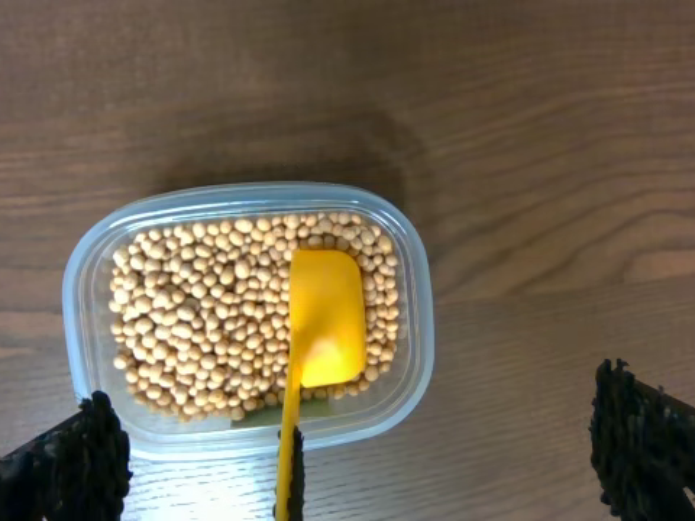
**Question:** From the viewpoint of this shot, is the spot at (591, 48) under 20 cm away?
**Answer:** No.

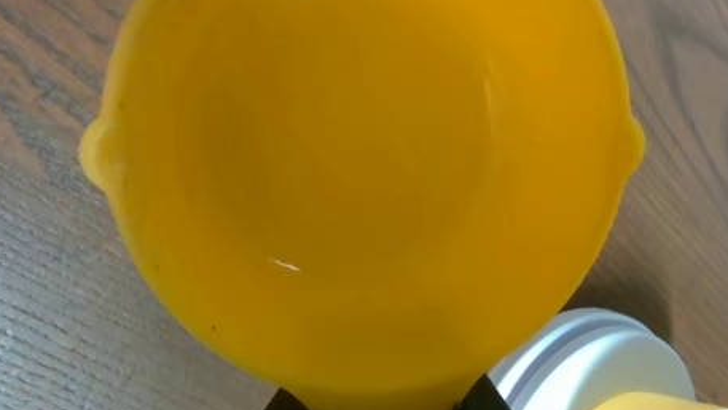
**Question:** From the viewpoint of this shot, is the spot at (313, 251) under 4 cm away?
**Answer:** No.

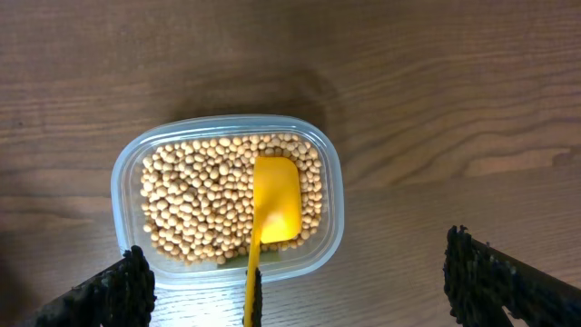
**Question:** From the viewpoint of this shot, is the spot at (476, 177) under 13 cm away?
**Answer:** No.

